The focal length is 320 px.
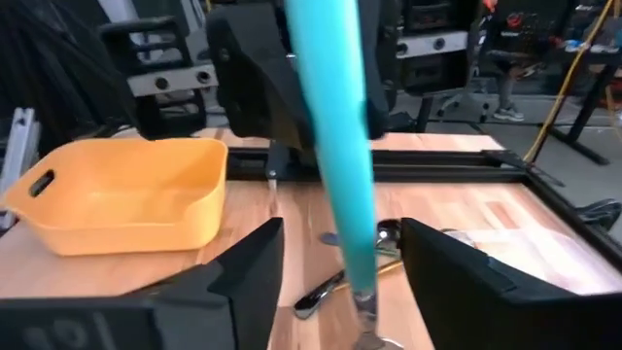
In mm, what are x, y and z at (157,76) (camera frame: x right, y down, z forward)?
(-78, -48, 153)

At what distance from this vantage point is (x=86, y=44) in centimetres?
38.7

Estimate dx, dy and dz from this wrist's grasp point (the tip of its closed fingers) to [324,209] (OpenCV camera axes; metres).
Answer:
(-0.001, 0.030, 0.327)

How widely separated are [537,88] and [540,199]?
10.838ft

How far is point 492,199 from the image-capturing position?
0.480 meters

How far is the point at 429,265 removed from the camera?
0.276 feet

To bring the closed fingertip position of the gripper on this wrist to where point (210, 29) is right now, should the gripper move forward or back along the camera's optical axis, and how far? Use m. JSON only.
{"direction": "forward", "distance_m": 0.022}

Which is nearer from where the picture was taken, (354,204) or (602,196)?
(354,204)

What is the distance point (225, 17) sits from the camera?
0.125m

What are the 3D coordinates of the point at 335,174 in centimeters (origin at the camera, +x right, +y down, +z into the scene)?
(0.5, 0.0, 8.9)

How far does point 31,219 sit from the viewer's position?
298 millimetres

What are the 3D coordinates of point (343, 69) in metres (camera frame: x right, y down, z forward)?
(0.006, -0.026, 0.077)

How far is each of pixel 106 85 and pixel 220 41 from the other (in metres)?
0.338

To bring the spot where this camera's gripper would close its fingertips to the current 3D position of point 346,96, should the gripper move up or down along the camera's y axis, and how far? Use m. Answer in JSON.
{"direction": "up", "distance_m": 0.038}

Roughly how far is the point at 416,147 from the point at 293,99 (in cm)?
54.4

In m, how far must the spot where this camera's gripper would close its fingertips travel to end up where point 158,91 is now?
0.119

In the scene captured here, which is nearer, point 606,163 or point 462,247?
point 462,247

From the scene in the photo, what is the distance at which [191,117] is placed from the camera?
17.0cm

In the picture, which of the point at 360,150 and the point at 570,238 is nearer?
the point at 360,150

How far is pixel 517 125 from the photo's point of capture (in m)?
2.837

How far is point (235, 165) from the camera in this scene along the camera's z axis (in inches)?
19.12

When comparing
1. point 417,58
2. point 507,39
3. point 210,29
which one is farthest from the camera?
point 507,39

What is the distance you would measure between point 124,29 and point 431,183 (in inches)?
18.19

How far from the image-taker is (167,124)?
0.167 m

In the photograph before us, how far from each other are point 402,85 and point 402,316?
231 mm

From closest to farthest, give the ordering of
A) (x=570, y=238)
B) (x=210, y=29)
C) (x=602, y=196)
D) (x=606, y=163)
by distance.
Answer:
1. (x=210, y=29)
2. (x=570, y=238)
3. (x=602, y=196)
4. (x=606, y=163)

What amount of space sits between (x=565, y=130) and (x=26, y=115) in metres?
3.580
